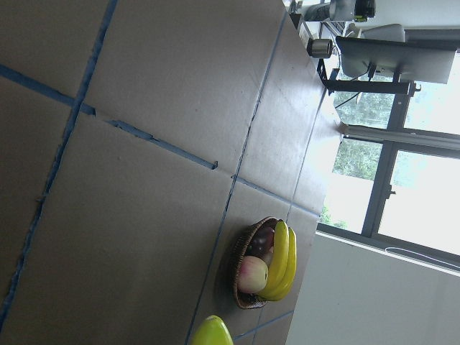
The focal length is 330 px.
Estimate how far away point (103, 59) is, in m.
0.383
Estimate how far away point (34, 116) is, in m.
0.330
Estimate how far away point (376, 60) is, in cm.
108.1
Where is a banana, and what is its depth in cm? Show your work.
Pixel: (277, 269)
Edges: (268, 293), (286, 225)
Size in the image = sqrt((286 - 268)^2 + (293 - 225)^2) = 70 px
True size: about 16.6 cm
Distance from the camera = focal length * true size / size in the image = 330 * 16.6 / 70 = 78.3 cm
